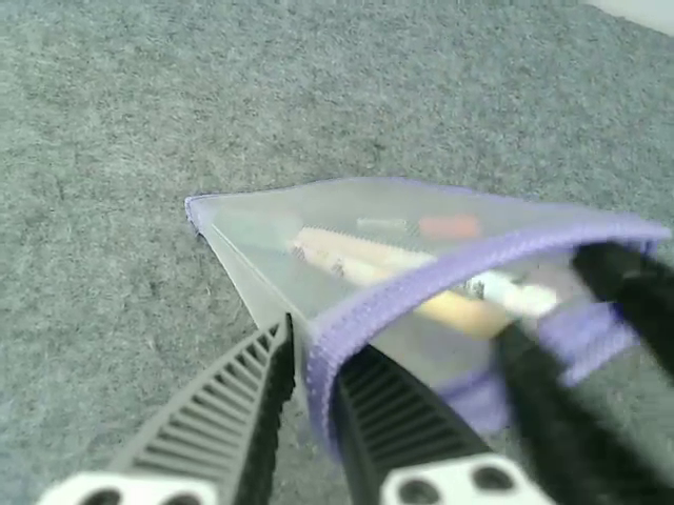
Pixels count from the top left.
- Which of the point at (334, 46) or the point at (53, 35) is the shorter distance from the camera? Use a full sentence.
- For the point at (334, 46) versus the point at (53, 35), closer to the camera is the point at (53, 35).
- Which of the point at (120, 479) or the point at (642, 397) is the shorter distance from the camera? Use a full sentence.
- For the point at (120, 479) versus the point at (642, 397), closer to the camera is the point at (120, 479).
- Which of the point at (17, 438) or the point at (146, 52) is the shorter distance from the camera? Use a full sentence.
- For the point at (17, 438) versus the point at (146, 52), closer to the camera is the point at (17, 438).
- What's the depth of the point at (222, 336) in this frame? Use metres. Use a full sentence.
- The depth of the point at (222, 336) is 0.278 metres.
- Please determine how far apart the point at (222, 336) and the point at (17, 438) are. Use metres. Use a full sentence.
- Between the point at (222, 336) and the point at (17, 438), the distance is 0.111 metres.
